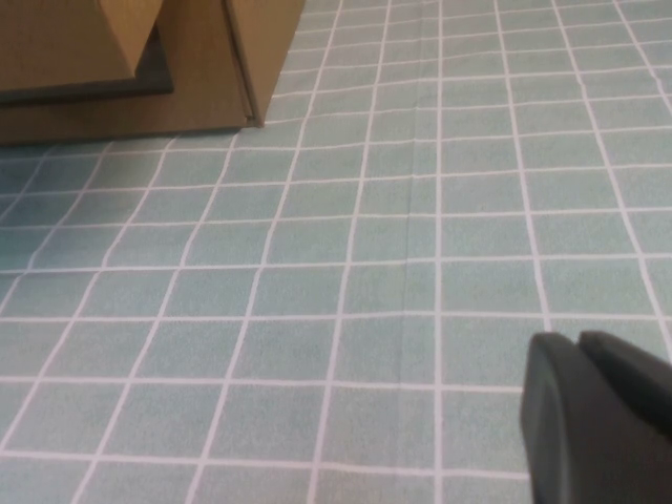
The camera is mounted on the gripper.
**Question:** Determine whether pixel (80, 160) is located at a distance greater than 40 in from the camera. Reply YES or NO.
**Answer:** NO

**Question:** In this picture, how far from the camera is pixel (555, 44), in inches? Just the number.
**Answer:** 19.5

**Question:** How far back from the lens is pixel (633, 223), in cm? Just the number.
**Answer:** 33.0

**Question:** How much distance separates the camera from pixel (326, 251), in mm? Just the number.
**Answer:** 348

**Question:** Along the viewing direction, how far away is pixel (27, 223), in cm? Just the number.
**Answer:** 41.2

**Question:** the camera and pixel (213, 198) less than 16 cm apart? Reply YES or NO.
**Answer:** NO

